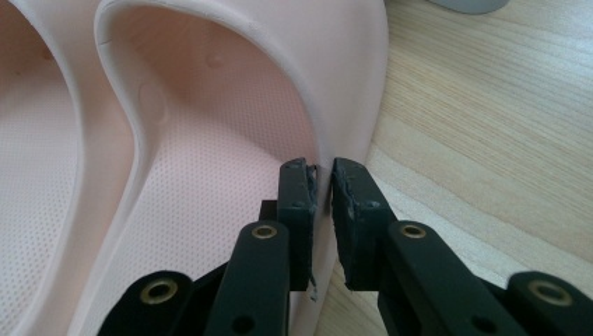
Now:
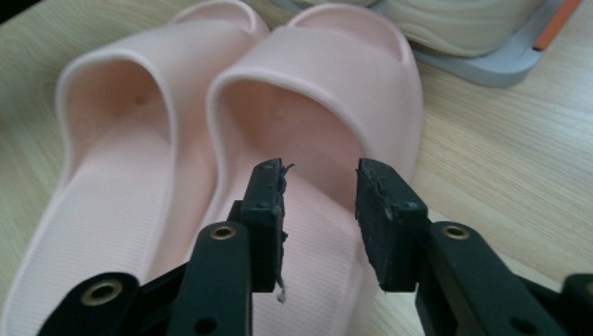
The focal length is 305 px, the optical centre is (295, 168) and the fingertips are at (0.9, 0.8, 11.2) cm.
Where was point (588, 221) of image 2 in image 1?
[573, 167]
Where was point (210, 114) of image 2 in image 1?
[104, 57]
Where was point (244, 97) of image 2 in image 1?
[163, 34]
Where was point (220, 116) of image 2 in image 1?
[118, 60]
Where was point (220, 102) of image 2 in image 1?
[114, 41]
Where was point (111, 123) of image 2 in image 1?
[11, 82]
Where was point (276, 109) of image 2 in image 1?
[212, 53]
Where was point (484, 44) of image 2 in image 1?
out of view
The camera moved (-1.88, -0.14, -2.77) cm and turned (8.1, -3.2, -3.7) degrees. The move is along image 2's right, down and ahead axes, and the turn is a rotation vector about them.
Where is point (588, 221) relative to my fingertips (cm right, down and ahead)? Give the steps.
Match in image 1: (573, 167)
Lens distortion: small
Without the rotation = (573, 167) rotated by (-8.1, 3.2, 3.7) degrees = (608, 231)
Parallax in x = 608 − 588 = 20 px
Pixels from centre = 608 − 295 = 313 px
Depth = (focal length × move right − pixels from centre × move ahead) / parallax = (305 × (-1.88) − 313 × (-2.77)) / 20 = (-573.4 − (-867.01)) / 20 = 293.61 / 20 = 14.7 cm
Right of the camera ≈ 14.3 cm
Down from the camera ≈ 2.6 cm
Offset = (right, down, depth) − fingertips = (14.3, 2.6, 14.7) − (0.9, 0.8, 11.2) = (13.4, 1.8, 3.5) cm
Between the fingers? no
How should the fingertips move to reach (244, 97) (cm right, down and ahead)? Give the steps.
Match in image 1: (163, 34)
Lens distortion: small
Without the rotation = (163, 34) rotated by (-8.1, 3.2, 3.7) degrees = (196, 78)
Parallax in x = 196 − 244 = -48 px
Pixels from centre = 196 − 295 = -99 px
Depth = (focal length × move right − pixels from centre × move ahead) / parallax = (305 × (-1.88) − (-99) × (-2.77)) / (-48) = (-573.4 − 274.23) / (-48) = -847.63 / (-48) = 17.7 cm
Right of the camera = (x − centre x) × depth / focal length = (244 − 295) × 17.7 / 305 = -3.0 cm
Down from the camera = (y − centre y) × depth / focal length = (97 − 168) × 17.7 / 305 = -4.1 cm
Offset = (right, down, depth) − fingertips = (-3.0, -4.1, 17.7) − (0.9, 0.8, 11.2) = (-3.9, -4.9, 6.5) cm
Between the fingers? no
